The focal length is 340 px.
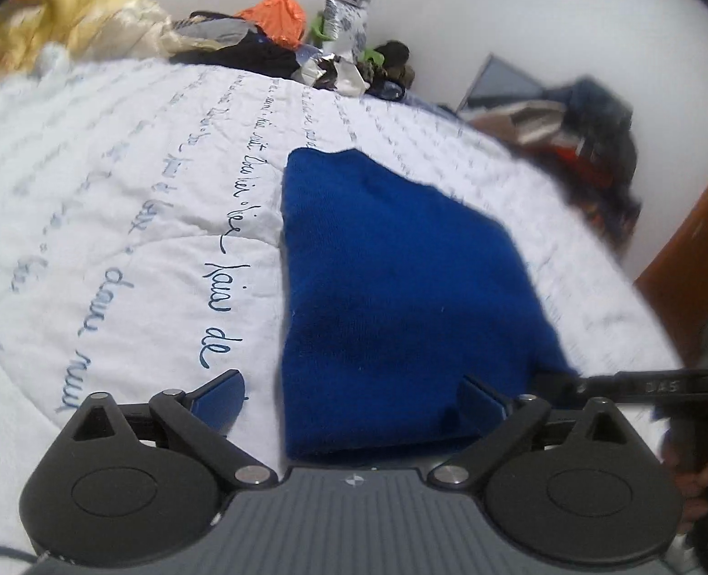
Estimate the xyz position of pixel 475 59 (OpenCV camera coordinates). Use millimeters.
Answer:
(939, -1779, 2087)

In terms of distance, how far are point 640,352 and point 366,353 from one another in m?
0.467

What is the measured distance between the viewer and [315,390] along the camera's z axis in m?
0.150

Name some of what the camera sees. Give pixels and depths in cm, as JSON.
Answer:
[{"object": "folded royal-blue knit garment", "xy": [394, 283], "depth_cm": 20.6}, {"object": "white quilt", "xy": [130, 229], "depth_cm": 18.9}]

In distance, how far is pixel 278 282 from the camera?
208mm

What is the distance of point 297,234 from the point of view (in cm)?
22.7

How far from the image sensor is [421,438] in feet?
0.471

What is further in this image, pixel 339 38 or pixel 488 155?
pixel 339 38

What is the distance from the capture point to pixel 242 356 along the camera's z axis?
162 millimetres

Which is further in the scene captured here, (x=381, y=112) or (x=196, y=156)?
(x=381, y=112)

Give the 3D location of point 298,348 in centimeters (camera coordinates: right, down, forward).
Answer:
(-2.7, 3.0, 16.4)

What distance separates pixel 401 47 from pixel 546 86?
1288 mm

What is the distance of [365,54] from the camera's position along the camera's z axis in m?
2.194

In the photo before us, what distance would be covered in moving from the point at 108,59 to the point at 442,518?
85.6 cm

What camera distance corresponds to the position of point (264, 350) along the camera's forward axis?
170 mm

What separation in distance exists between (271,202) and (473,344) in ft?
0.614

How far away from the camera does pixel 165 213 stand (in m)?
0.212

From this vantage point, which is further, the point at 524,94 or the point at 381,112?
the point at 524,94
